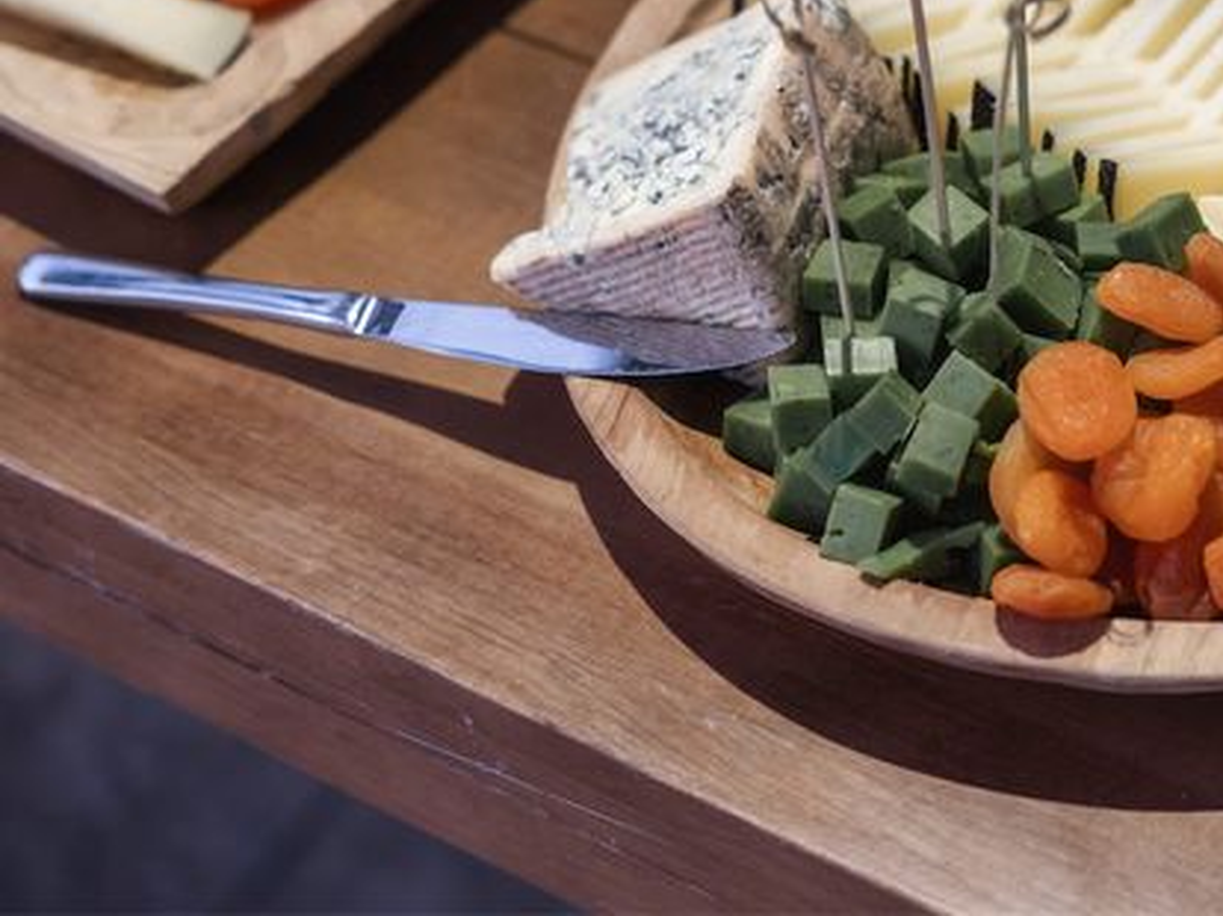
How long is the cheese knife in reality?
0.230 meters
Determine the physical width of the blue cheese wedge.
0.085 meters
